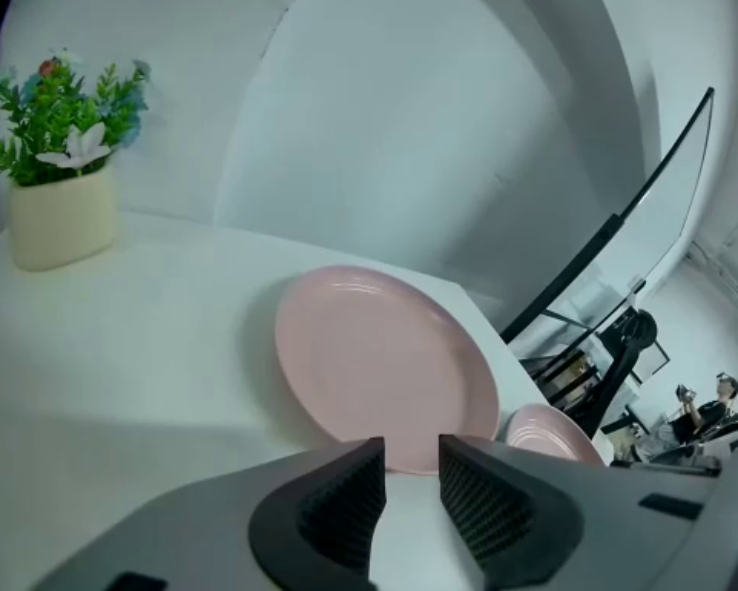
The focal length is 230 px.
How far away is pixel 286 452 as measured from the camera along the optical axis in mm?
137

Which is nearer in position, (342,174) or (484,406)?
(484,406)

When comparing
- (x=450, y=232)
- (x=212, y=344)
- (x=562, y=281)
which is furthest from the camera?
(x=450, y=232)

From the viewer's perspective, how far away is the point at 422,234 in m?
0.64

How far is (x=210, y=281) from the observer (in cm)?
22.3

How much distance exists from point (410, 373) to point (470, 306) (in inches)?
12.27

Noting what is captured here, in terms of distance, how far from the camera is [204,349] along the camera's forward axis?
0.17 metres

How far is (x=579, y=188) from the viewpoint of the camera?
0.63 metres

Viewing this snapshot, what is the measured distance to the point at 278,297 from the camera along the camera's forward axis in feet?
0.82

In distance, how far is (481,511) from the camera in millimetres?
57

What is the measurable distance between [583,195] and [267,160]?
42.08 inches

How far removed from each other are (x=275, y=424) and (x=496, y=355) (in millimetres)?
374

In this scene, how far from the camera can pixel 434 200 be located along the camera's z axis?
580 millimetres

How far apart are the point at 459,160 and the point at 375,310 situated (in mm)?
476

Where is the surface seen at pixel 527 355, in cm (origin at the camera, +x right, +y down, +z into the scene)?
(157.4, 58.0, 192.7)

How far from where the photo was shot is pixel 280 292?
0.842 feet

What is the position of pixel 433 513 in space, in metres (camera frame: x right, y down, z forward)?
(0.043, 0.169, 0.129)

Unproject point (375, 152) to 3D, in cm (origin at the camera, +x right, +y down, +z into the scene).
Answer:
(0.5, -30.6, 46.7)

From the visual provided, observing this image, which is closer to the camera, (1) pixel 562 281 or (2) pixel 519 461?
(2) pixel 519 461

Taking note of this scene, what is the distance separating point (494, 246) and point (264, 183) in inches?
28.24

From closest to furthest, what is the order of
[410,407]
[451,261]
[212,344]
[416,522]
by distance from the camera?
[416,522] → [212,344] → [410,407] → [451,261]

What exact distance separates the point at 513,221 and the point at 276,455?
863 mm
